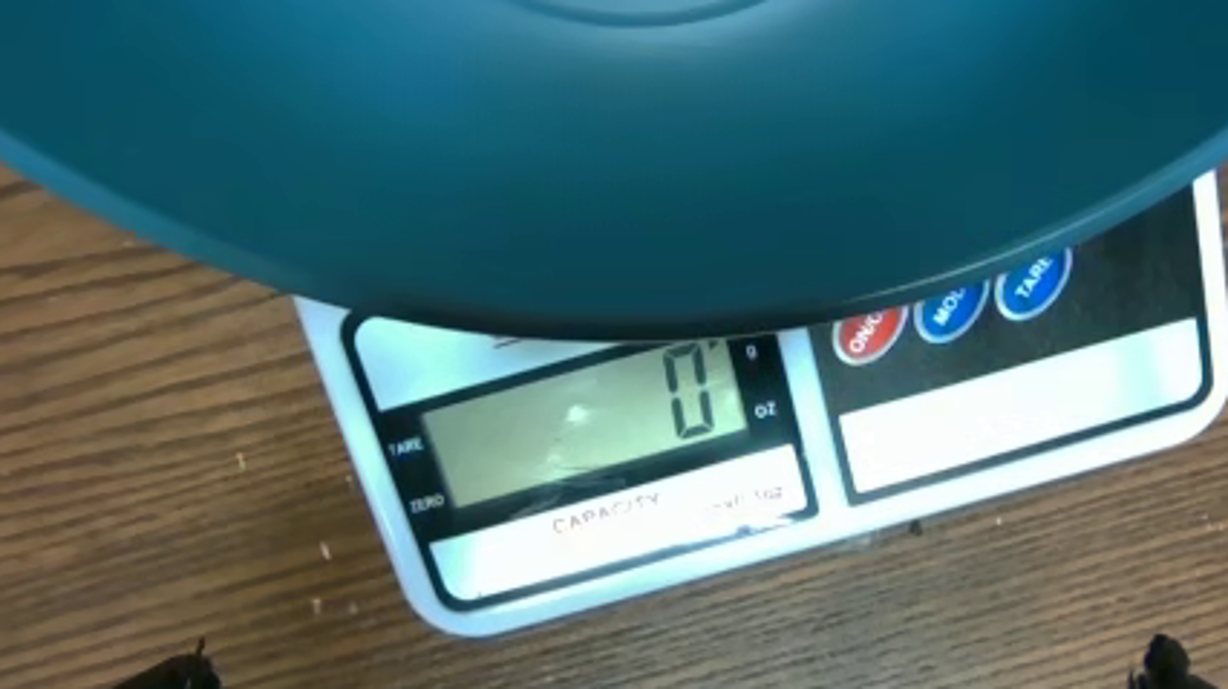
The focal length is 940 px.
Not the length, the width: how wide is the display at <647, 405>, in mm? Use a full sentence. The display at <647, 405> is approximately 17mm in width.
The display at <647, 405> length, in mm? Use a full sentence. At full length, the display at <647, 405> measures close to 52mm.
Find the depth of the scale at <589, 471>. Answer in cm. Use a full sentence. From the viewpoint of this photo, the scale at <589, 471> is 16.0cm away.
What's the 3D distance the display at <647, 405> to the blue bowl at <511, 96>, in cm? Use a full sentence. Measured in 3D, the distance from the display at <647, 405> to the blue bowl at <511, 96> is 5.5cm.
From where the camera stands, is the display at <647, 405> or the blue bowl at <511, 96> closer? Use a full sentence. Between the display at <647, 405> and the blue bowl at <511, 96>, the one more in the foreground is the blue bowl.
